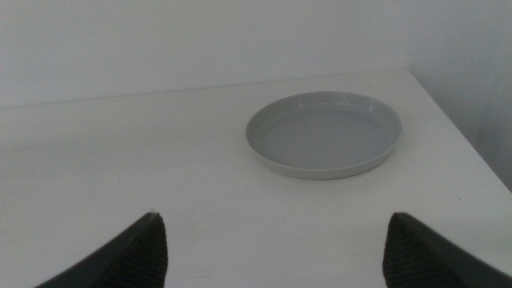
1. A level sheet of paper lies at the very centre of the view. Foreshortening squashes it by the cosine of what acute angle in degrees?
about 57°
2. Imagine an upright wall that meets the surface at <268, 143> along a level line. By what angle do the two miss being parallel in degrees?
about 90°
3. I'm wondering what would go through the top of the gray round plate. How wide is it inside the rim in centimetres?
about 17 centimeters
